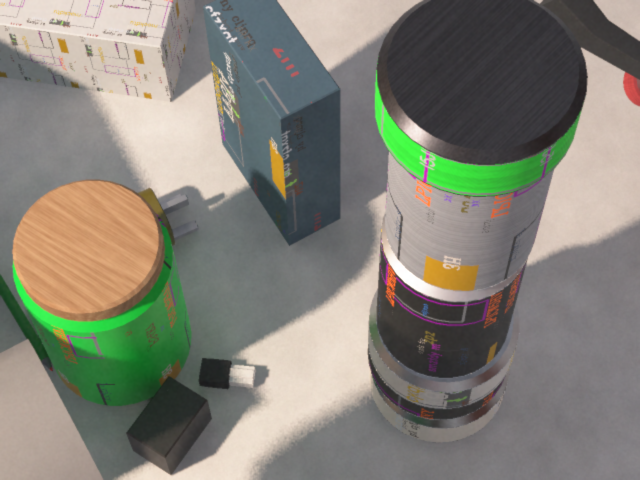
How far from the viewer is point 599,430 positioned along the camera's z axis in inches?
34.65

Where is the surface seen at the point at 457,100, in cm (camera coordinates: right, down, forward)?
(5.4, -5.5, 56.5)

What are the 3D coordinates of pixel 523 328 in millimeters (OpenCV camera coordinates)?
(130, 56, 912)

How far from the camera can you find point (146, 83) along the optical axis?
3.199 feet

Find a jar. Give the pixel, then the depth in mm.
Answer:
[103, 291], 771 mm

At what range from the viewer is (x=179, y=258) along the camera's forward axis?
93.7 centimetres

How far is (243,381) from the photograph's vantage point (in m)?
0.887

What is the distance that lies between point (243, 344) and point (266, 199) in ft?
0.319

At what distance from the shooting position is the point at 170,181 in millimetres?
963

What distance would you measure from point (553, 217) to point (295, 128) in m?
0.220

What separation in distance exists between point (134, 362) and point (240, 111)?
0.168m

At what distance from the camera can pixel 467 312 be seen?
2.302 feet

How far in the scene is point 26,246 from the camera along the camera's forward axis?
0.784 metres

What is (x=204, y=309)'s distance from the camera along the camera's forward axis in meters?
0.920

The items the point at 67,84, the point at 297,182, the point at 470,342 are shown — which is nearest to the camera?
the point at 470,342

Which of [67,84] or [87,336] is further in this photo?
[67,84]

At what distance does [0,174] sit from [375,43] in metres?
0.276

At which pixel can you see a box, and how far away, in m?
(276, 113), 0.801 m

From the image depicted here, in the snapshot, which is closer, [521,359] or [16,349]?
[16,349]
